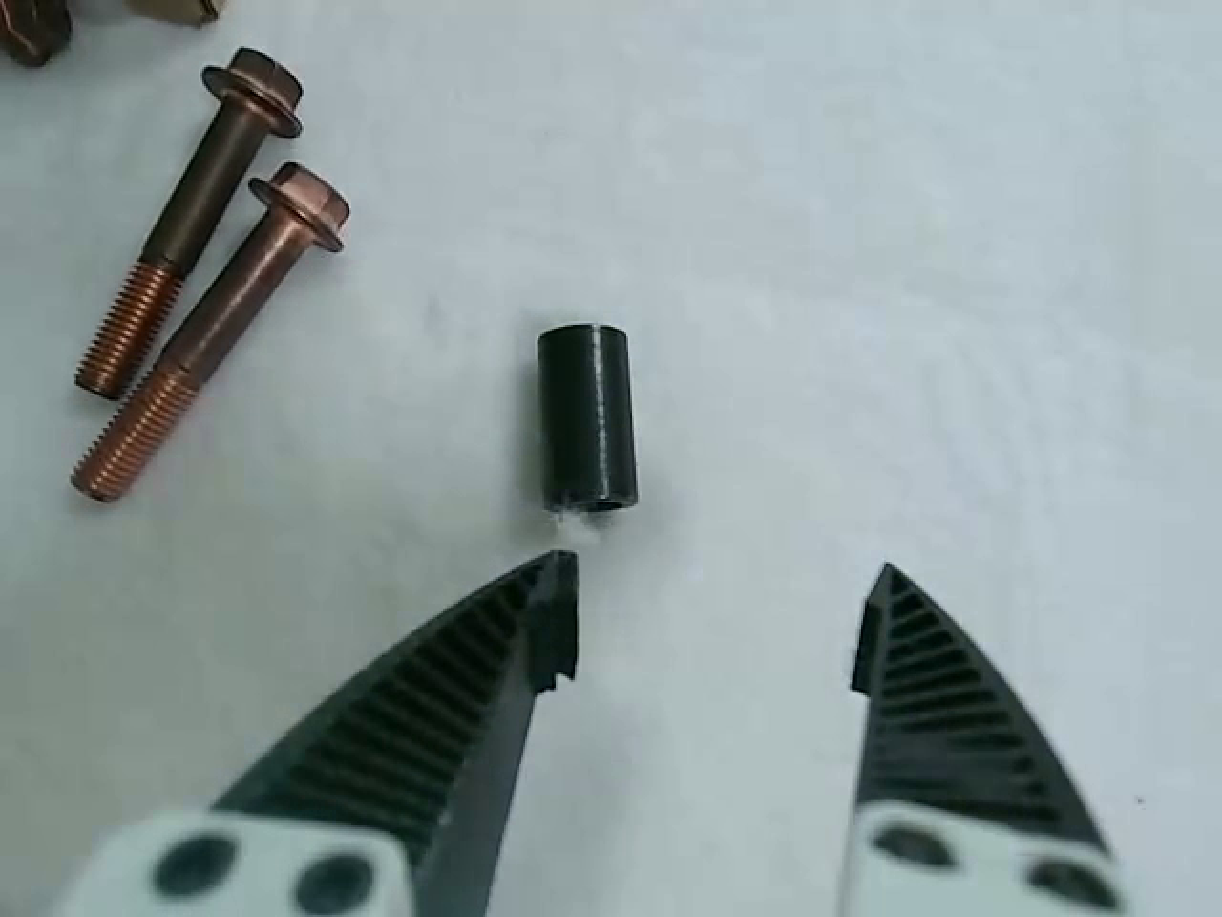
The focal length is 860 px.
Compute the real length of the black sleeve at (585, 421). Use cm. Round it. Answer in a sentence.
In the real world, the longest dimension of the black sleeve at (585, 421) is about 4 centimetres.
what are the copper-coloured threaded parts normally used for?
Fastening parts together
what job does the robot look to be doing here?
Probably picking up small hardware parts
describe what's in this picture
A two-fingered gripper with ribbed dark fingers is open over a pale surface, with a dark cylindrical sleeve ahead of it, two copper-coloured flanged bolts to the left and partly cut-off items in the top left corner.
